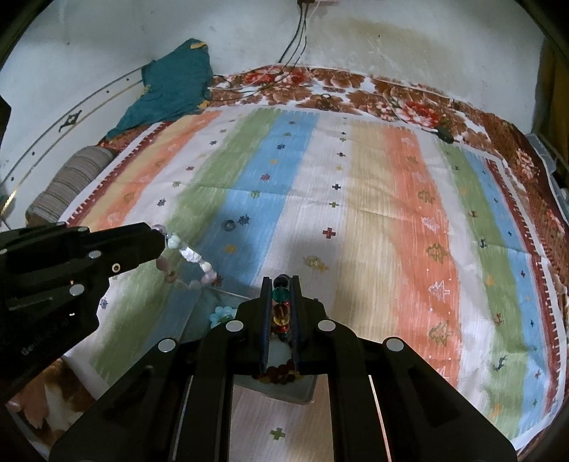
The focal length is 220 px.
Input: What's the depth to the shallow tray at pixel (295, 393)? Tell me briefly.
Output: Approximately 0.197 metres.
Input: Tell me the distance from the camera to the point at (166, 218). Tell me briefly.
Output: The depth is 0.370 metres.
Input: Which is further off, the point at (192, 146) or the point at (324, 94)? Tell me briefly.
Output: That would be the point at (324, 94).
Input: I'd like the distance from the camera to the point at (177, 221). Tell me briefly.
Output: Roughly 0.364 metres.
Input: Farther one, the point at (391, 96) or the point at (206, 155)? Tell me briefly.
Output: Probably the point at (391, 96).
